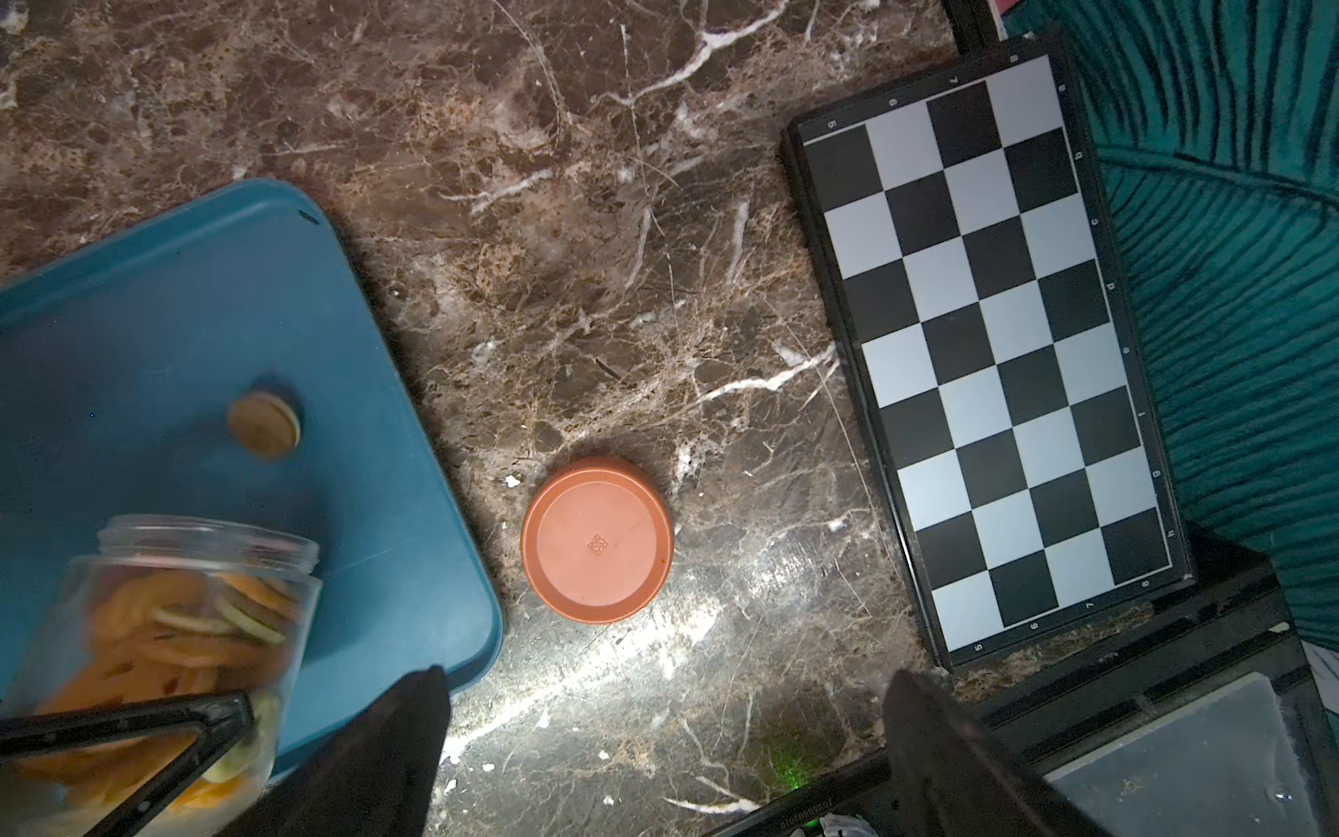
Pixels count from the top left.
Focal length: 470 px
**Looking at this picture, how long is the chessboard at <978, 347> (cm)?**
roughly 27.2 cm

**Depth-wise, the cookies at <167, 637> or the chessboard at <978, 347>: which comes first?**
the cookies

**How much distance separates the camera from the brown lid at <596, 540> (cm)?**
roughly 24.7 cm

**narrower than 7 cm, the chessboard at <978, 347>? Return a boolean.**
false

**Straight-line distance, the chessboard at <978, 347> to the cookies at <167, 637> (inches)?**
roughly 14.4 in

